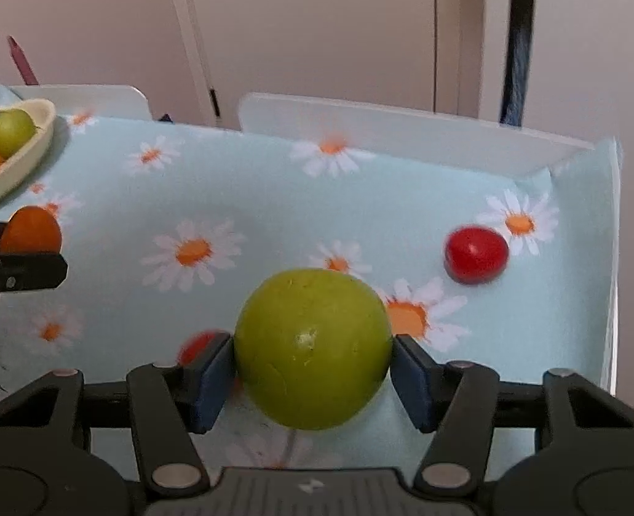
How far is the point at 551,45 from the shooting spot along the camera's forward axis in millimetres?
279

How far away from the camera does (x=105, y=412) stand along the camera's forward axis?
0.286 feet

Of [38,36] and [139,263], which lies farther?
[38,36]

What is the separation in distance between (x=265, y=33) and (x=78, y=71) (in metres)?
0.562

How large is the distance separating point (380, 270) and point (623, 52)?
0.243 m

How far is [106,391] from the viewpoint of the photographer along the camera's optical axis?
0.291ft

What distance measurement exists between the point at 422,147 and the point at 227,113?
1.376 m

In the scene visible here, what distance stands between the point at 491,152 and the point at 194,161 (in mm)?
223

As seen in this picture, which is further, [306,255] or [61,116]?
[61,116]

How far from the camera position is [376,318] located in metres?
0.133

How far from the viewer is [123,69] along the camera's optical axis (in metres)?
1.190

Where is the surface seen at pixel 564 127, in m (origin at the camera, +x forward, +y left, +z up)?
(0.319, -0.200, 0.102)

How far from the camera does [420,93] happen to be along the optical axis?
3.929 ft

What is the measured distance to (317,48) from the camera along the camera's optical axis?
1229 millimetres

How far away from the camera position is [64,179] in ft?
1.181

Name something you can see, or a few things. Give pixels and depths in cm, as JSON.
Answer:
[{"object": "green apple", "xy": [313, 346], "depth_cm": 12.2}]

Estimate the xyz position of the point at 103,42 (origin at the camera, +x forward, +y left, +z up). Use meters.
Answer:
(1.085, 0.600, 0.600)

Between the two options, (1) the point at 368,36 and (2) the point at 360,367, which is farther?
(1) the point at 368,36
